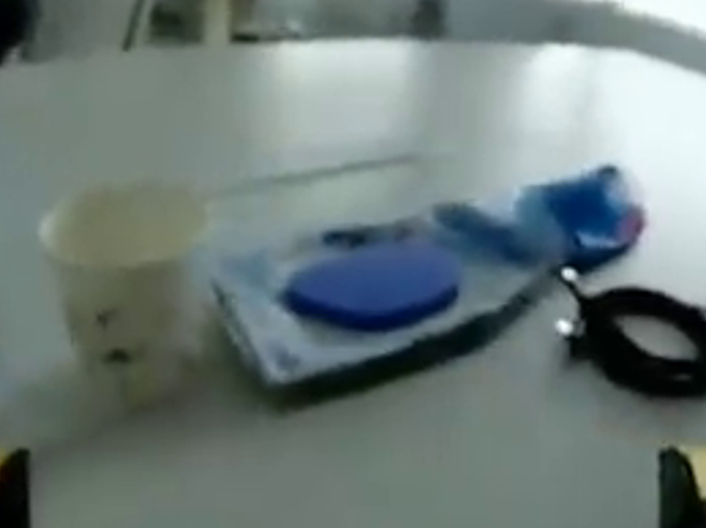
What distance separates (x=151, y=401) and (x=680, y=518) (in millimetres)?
216

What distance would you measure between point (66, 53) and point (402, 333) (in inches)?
57.57

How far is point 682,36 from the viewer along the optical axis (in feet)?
6.591

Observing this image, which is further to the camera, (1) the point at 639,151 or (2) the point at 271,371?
(1) the point at 639,151

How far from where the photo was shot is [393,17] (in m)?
2.601

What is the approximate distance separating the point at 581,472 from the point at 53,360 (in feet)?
0.822

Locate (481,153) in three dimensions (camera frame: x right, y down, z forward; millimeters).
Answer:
(135, -115, 590)

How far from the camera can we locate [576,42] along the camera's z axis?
2.421 meters

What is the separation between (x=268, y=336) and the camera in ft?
0.895

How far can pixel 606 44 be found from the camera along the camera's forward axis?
2299mm

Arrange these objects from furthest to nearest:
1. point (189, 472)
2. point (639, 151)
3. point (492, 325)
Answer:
point (639, 151) → point (492, 325) → point (189, 472)

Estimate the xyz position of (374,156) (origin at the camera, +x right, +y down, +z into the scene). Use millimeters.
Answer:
(21, -102, 544)

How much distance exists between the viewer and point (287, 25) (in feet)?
9.033

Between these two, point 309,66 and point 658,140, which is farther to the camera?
point 309,66

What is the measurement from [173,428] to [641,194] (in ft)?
1.638

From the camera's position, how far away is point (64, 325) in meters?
0.278

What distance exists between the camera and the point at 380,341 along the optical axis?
0.282m

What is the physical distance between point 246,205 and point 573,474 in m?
0.297

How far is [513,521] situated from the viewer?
0.205 m

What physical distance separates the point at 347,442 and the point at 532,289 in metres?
0.178

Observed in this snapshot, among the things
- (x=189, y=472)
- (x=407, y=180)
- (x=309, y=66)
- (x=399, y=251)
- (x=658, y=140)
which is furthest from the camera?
(x=309, y=66)

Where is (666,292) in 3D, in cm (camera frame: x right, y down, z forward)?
(22.2, 2.4, 36.8)

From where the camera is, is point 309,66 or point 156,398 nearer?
point 156,398
